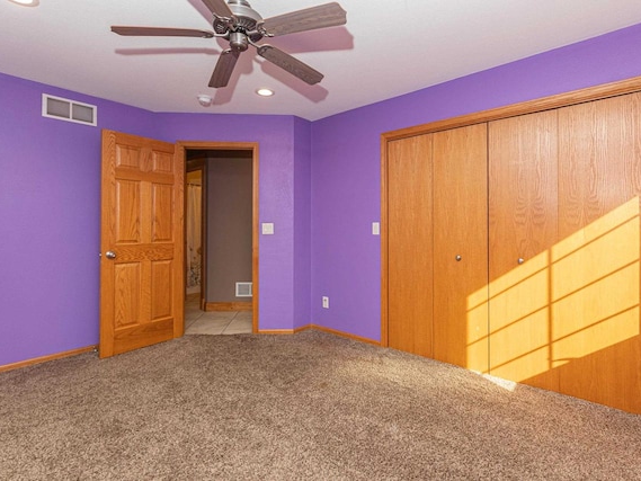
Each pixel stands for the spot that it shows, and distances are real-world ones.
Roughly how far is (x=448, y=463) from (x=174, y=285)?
2.94 m

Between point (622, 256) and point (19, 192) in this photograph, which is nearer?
point (622, 256)

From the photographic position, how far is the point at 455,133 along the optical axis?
2.93m

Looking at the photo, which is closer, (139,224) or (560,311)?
(560,311)

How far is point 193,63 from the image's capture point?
8.66 feet

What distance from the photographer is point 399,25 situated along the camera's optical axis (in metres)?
2.13

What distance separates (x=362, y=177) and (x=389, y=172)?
0.30 m

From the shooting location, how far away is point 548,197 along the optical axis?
2.48 metres

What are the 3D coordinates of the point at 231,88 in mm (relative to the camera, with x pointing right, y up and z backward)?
(-770, 1317, -3087)

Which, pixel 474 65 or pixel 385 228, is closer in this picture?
pixel 474 65

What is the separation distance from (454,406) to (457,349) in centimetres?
74

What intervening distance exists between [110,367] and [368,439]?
7.19 feet

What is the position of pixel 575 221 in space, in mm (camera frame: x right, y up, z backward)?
(1699, 128, -2379)

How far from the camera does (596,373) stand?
231 cm

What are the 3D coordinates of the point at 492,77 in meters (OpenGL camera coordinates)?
(1.30, 1.24, -2.70)

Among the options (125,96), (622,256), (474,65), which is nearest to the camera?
(622,256)

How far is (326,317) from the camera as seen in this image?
394 cm

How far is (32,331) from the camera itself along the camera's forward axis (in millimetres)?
2983

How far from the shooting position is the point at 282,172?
3855 mm

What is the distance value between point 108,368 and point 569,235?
3.57m

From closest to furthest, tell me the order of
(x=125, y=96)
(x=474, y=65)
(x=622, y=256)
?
(x=622, y=256) < (x=474, y=65) < (x=125, y=96)

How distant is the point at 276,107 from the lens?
358 centimetres

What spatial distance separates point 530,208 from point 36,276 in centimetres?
395
